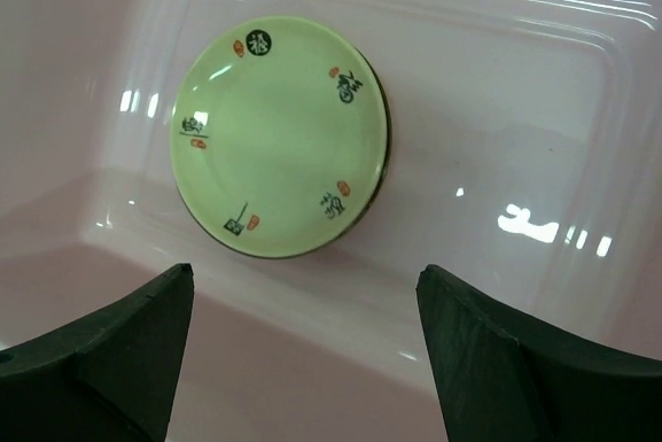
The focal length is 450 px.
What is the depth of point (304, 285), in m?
0.322
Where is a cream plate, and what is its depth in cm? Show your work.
Position in the image: (280, 131)
Edge pixels: (279, 17), (279, 256)
Size in the image = 256 - 17 = 239 px
Physical size ~ 14.8 cm
Distance = focal length * physical size / size in the image = 450 * 14.8 / 239 = 27.9 cm
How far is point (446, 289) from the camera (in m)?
0.119
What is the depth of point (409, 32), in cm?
28.9
